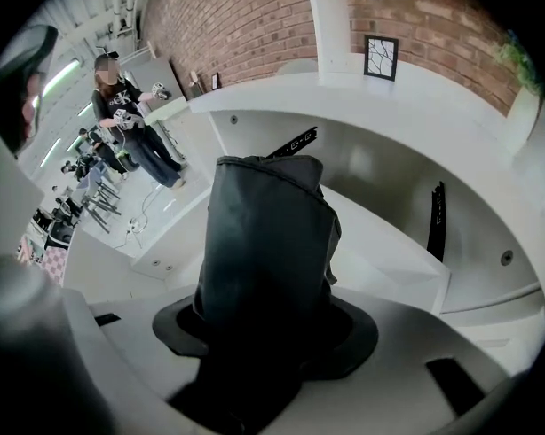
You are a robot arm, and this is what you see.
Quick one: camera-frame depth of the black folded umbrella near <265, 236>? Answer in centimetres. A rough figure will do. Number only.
7

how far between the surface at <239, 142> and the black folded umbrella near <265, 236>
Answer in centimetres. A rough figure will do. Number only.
22

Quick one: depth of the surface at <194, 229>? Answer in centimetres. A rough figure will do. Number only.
21

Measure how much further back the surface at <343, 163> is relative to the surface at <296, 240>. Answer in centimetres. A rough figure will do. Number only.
47

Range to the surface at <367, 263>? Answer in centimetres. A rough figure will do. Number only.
17

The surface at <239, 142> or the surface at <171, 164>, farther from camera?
surface at <171, 164>

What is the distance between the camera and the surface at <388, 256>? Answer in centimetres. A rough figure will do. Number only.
14

